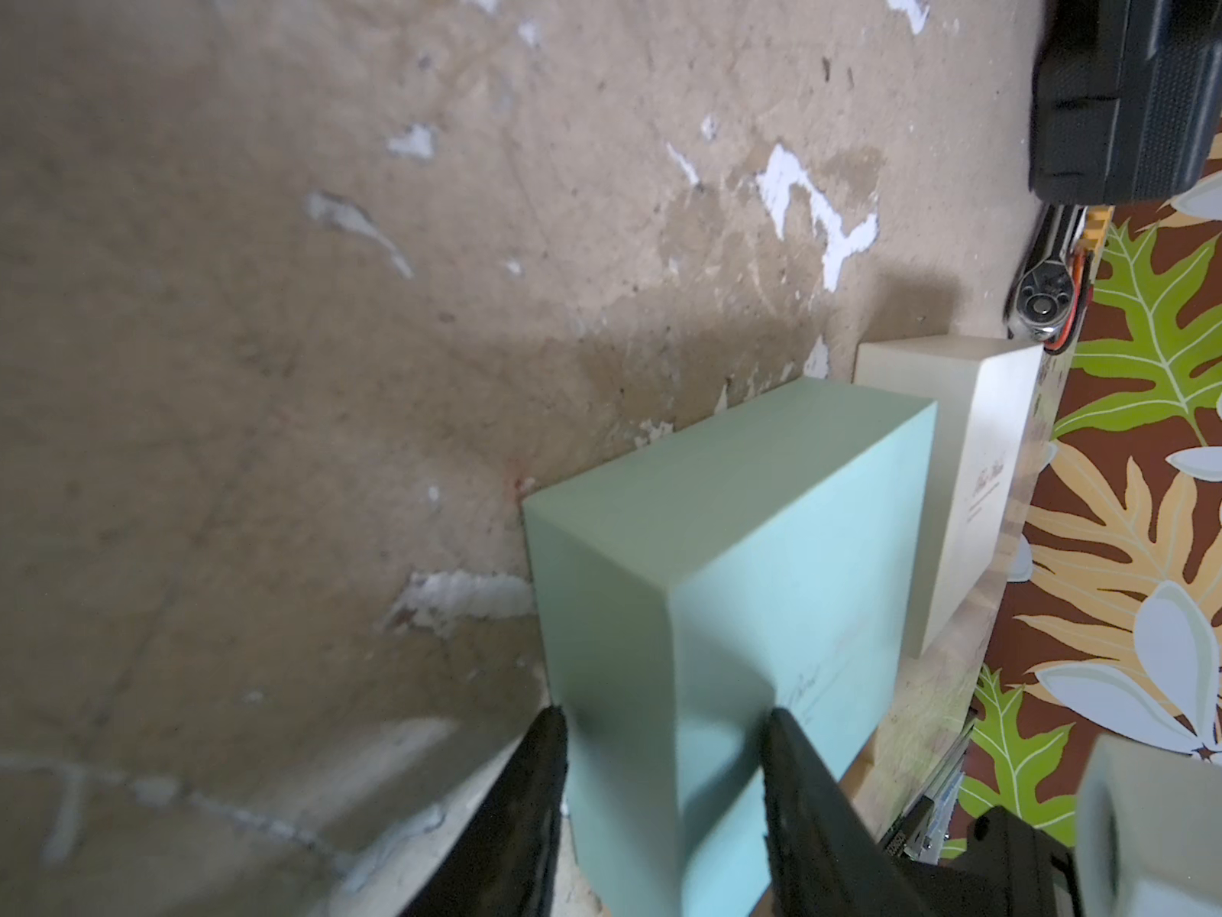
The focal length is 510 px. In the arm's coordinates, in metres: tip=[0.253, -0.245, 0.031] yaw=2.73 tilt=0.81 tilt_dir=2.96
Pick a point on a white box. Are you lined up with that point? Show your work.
White box: at (976, 374)
Spot straight below the gripper: (667, 741)
Offset right in the picture ≈ 0.107 m
Offset up in the picture ≈ 0.052 m
Picture right, in the arm's axes = (cos(yaw), sin(yaw)) = (cos(2.73), sin(2.73)) = (-0.916, 0.400)
Picture up, in the arm's axes = (-sin(yaw), cos(yaw)) = (-0.400, -0.916)
Move = offset right × picture right + offset up × picture up = 0.107 × (-0.916, 0.400) + 0.052 × (-0.400, -0.916) = (-0.119, -0.005) m
New position = tip + move = (0.253, -0.245) + (-0.119, -0.005) = (0.134, -0.250) m
Distance to move = √((-0.119)² + (-0.005)²) = 0.119 m
Lined up (within 0.02 m)? 0.119 ≥ 0.02, so no
